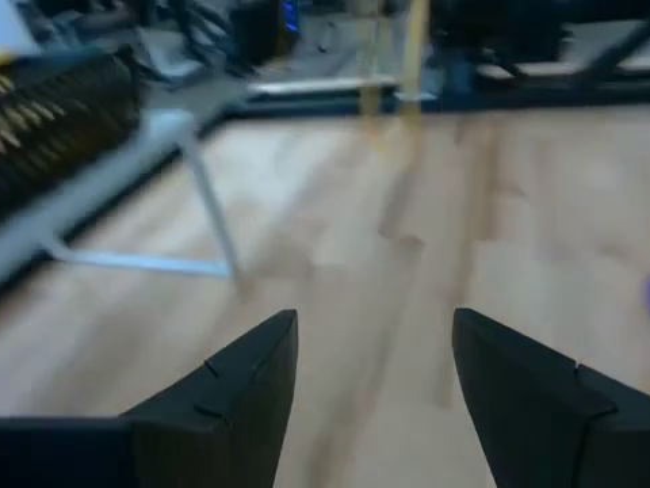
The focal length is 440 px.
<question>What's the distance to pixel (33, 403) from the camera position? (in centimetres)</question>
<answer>29.4 centimetres.</answer>
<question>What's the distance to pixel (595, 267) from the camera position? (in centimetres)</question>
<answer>29.7 centimetres.</answer>
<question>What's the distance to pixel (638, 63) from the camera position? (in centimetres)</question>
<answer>53.8 centimetres.</answer>
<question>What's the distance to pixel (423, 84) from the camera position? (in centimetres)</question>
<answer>59.6 centimetres.</answer>
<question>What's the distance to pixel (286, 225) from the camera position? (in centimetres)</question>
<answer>41.8 centimetres.</answer>
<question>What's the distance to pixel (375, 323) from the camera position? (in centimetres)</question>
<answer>29.5 centimetres.</answer>
